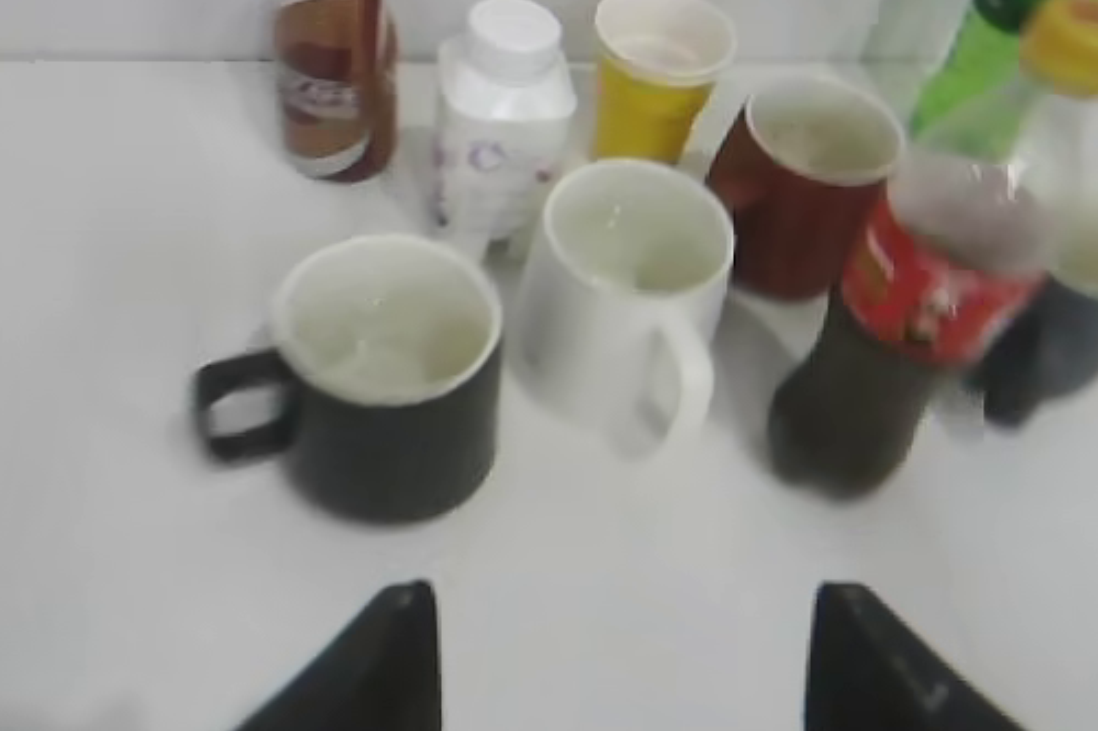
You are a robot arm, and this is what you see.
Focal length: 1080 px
- Judging by the image, how wide do you think the black cup at column 381, row 365 is?
- 109 mm
- distance from camera to the black cup at column 381, row 365?
- 471 mm
